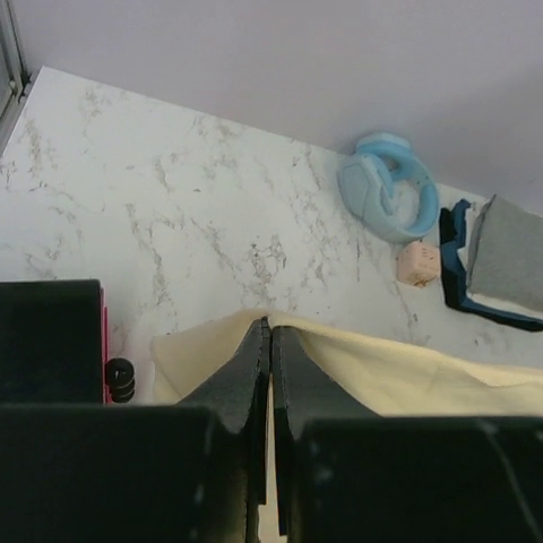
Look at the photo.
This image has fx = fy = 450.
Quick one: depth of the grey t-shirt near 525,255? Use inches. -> 30.7 inches or so.
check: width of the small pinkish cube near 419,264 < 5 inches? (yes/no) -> Yes.
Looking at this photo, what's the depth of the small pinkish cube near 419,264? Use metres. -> Maybe 0.749 metres.
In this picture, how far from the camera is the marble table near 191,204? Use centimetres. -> That's 71.9 centimetres.
